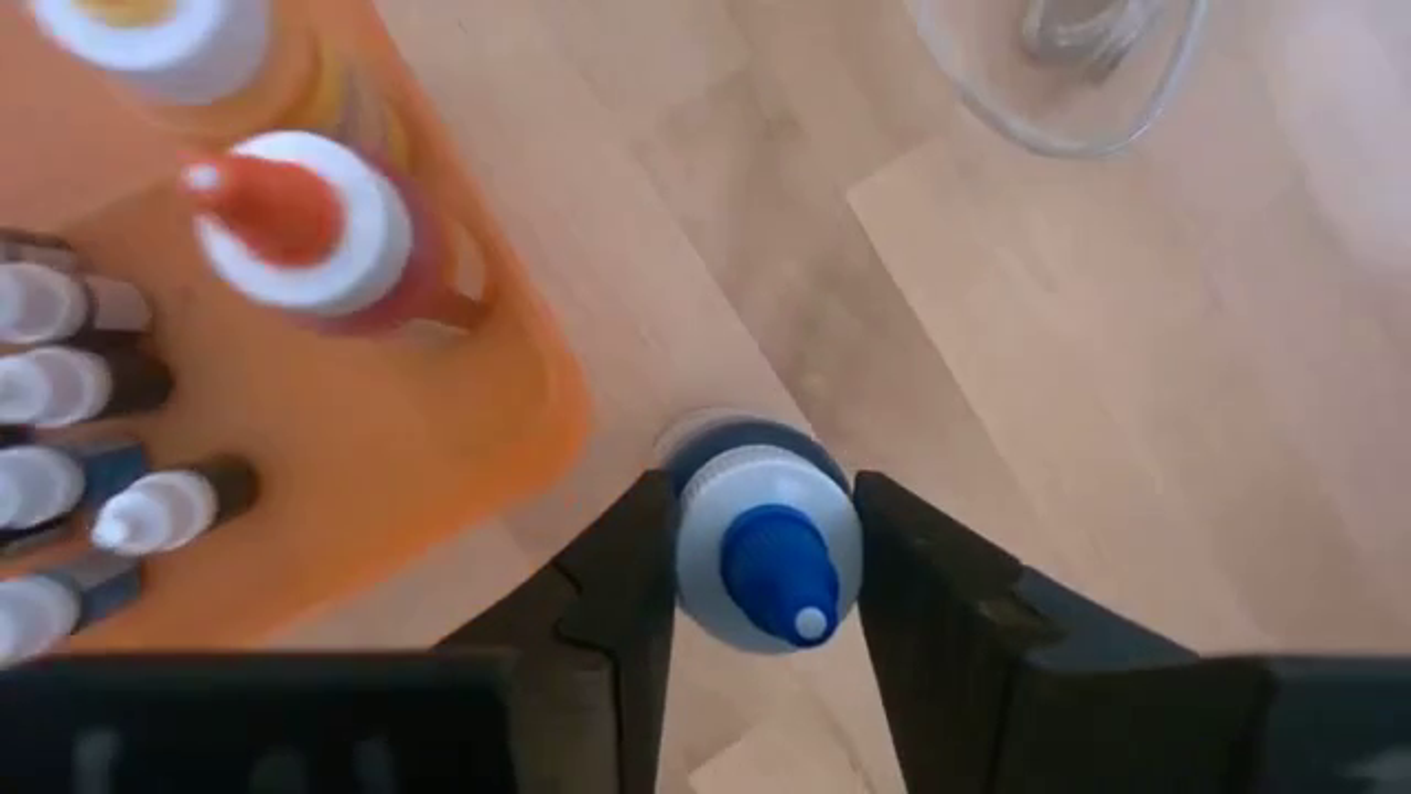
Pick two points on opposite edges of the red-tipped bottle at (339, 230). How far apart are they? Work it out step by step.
Physical size ≈ 2.6 cm
Opposite edges: (304, 318), (367, 160)
Size in pixels = sqrt((367 - 304)^2 + (318 - 160)^2) = 170 px
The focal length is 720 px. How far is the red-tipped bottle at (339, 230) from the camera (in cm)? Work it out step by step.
Depth = focal length * physical size / size in pixels = 720 * 2.6 / 170 = 11.0 cm
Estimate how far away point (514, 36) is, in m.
0.20
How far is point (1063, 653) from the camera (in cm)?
5.7
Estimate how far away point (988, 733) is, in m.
0.06
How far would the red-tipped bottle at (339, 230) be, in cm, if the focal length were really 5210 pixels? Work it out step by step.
Depth = focal length * physical size / size in pixels = 5210 * 2.6 / 170 = 79.7 cm
